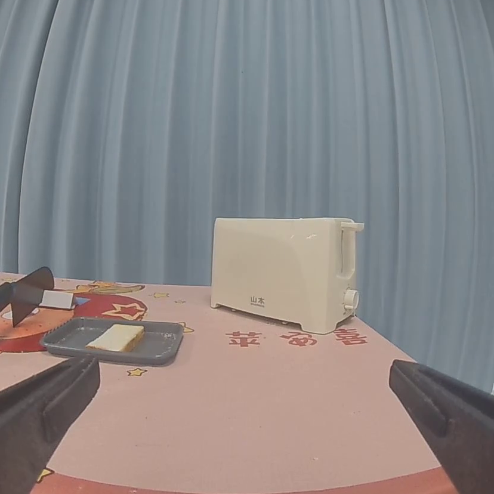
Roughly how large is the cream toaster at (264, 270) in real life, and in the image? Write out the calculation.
Actual size ≈ 23.8 cm
Edge pixels: (212, 267), (356, 277)
Apparent size = √((356 - 212)² + (277 - 267)²) = 144 px
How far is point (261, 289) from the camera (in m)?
0.467
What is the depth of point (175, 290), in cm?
65.9
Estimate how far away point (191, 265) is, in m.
1.206
